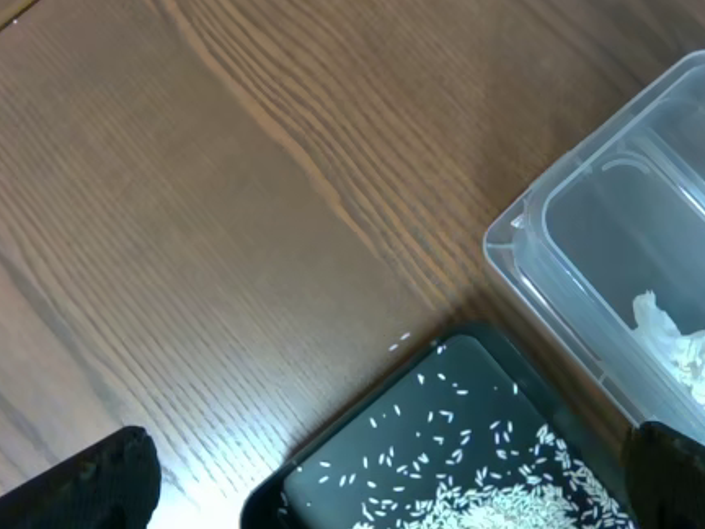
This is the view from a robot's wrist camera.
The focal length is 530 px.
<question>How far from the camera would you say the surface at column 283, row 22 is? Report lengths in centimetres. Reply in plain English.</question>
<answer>Maybe 37.2 centimetres.</answer>
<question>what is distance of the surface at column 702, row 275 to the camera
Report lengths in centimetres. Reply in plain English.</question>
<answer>The camera is 32.9 centimetres from the surface at column 702, row 275.</answer>
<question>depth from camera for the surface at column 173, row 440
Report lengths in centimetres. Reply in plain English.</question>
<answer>Around 34.6 centimetres.</answer>
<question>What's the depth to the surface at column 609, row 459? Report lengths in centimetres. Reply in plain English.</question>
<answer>32.0 centimetres.</answer>
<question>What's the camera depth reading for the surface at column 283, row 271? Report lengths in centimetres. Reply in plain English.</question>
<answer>About 35.2 centimetres.</answer>
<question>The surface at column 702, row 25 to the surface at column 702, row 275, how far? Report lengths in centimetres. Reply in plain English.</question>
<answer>Approximately 17.3 centimetres.</answer>
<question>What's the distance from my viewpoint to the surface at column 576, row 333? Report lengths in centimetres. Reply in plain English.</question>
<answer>Depth: 33.0 centimetres.</answer>
